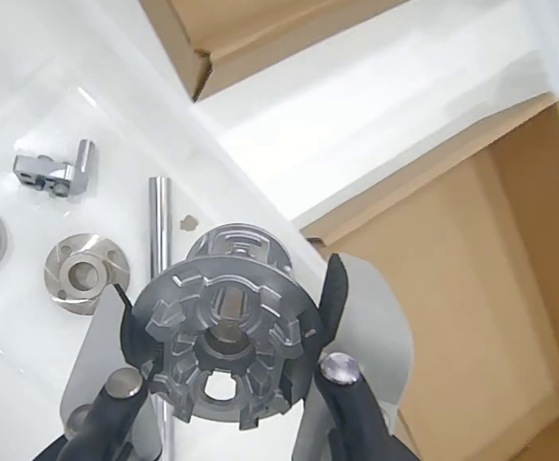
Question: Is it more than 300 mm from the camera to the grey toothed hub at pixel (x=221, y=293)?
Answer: no

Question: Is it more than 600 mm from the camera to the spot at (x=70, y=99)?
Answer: no

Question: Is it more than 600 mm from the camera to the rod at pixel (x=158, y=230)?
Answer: no

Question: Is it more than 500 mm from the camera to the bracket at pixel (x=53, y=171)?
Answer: no

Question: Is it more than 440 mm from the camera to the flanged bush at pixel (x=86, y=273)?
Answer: no

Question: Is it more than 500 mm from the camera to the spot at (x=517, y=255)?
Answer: no

